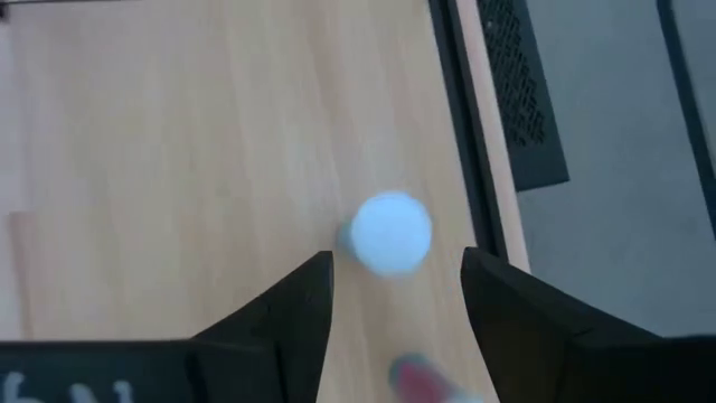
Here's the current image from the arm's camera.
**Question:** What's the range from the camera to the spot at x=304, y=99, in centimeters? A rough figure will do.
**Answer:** 18 cm

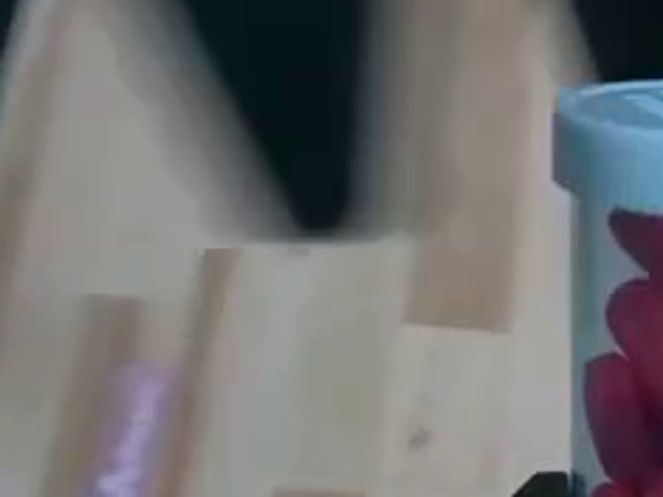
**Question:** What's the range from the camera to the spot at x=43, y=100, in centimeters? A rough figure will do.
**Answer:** 46 cm

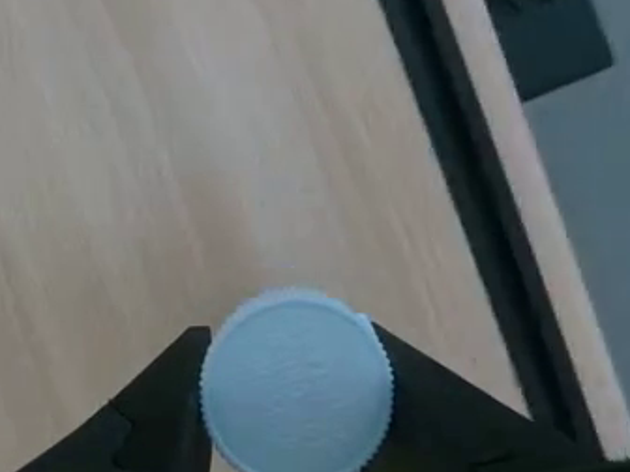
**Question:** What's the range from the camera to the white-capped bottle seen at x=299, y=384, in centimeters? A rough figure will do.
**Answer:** 8 cm

